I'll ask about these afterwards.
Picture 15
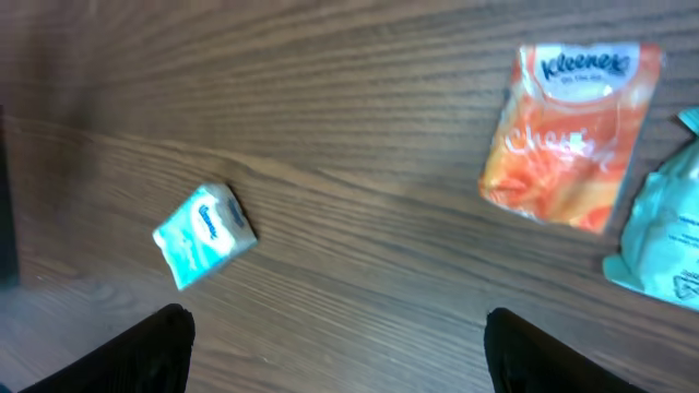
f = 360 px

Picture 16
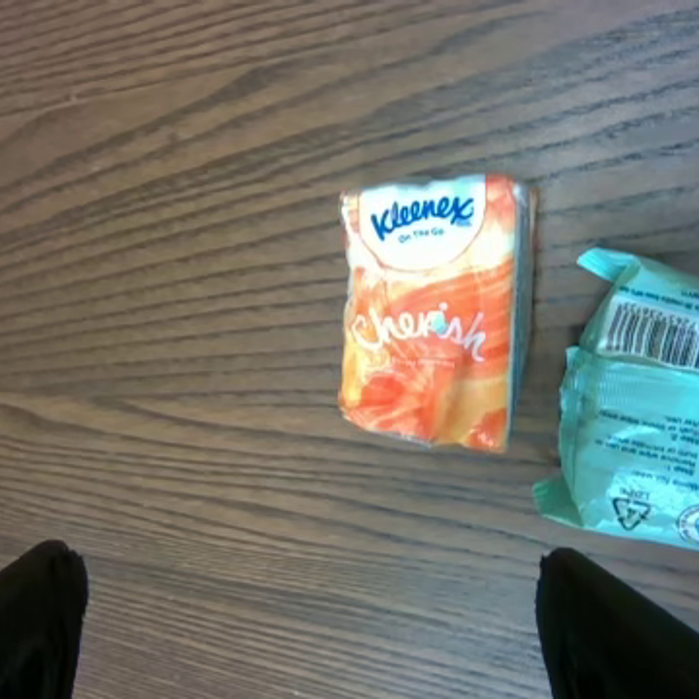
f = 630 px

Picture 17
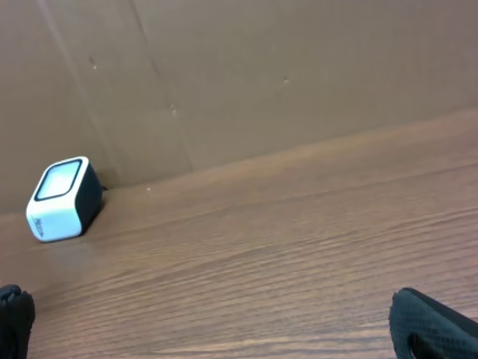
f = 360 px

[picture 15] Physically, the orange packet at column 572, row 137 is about 7.4 cm in length.
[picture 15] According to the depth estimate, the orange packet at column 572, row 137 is 14.5 cm from the camera.
